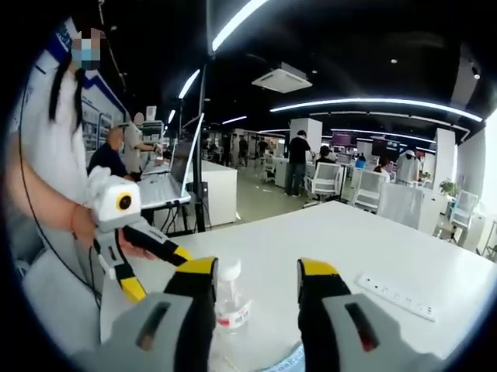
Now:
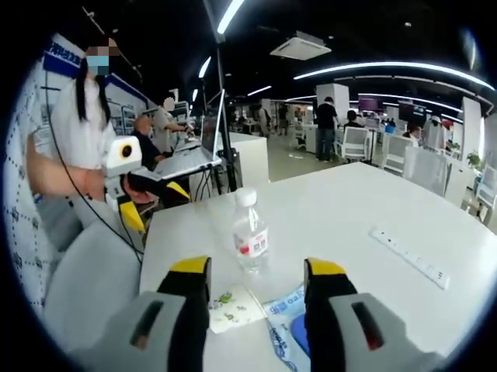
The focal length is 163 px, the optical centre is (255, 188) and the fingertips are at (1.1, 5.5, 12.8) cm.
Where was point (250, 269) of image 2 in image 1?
[228, 335]
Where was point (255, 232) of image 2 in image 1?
[238, 307]
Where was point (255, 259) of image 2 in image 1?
[236, 328]
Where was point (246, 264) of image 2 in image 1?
[224, 332]
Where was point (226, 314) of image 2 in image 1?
out of view
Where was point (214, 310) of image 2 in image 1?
out of view
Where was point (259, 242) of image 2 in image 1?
[242, 315]
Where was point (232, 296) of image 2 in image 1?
out of view
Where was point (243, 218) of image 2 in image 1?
[224, 291]
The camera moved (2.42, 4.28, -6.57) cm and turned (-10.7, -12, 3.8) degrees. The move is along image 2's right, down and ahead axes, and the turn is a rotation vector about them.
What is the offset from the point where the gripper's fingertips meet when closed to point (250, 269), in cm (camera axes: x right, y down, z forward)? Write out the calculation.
Same point in image 1: (228, 335)
Lens distortion: too large to triangulate
Depth ≈ 28.9 cm
Right of the camera ≈ -1.0 cm
Down from the camera ≈ 15.7 cm
From the fingertips = (right, down, depth) − fingertips = (-1.0, 15.7, 28.9) − (1.1, 5.5, 12.8) = (-2.1, 10.2, 16.1) cm
Between the fingers? no
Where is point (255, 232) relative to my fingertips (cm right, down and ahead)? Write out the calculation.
Same point in image 1: (238, 307)
Lens distortion: too large to triangulate
Depth ≈ 24.7 cm
Right of the camera ≈ -0.1 cm
Down from the camera ≈ 6.8 cm
From the fingertips = (right, down, depth) − fingertips = (-0.1, 6.8, 24.7) − (1.1, 5.5, 12.8) = (-1.2, 1.3, 11.9) cm
Between the fingers? no
